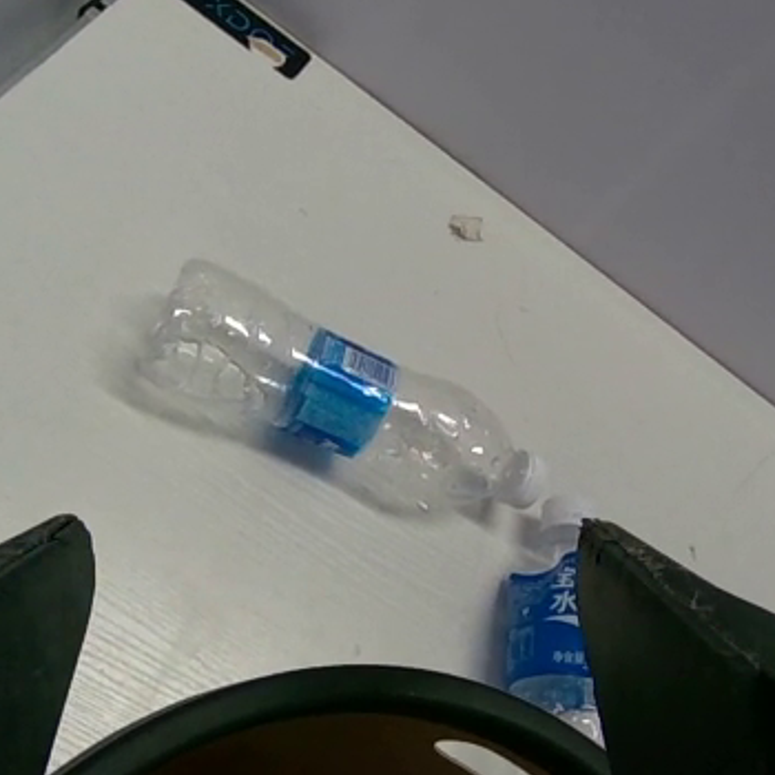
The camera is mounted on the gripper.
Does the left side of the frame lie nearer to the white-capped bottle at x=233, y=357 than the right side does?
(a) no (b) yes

b

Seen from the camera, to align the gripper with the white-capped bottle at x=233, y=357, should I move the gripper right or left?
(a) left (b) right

a

